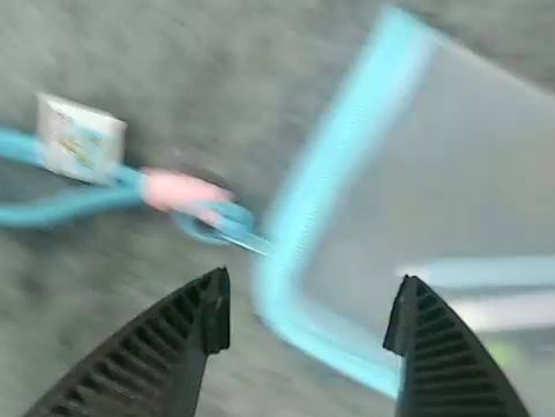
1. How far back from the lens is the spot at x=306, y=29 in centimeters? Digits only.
20.6
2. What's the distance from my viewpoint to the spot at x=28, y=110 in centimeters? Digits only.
21.6
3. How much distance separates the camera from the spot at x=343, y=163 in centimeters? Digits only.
20.8
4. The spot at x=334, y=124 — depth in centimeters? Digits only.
20.7
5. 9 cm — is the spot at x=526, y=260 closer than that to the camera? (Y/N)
N.
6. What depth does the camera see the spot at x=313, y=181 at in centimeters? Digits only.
20.9
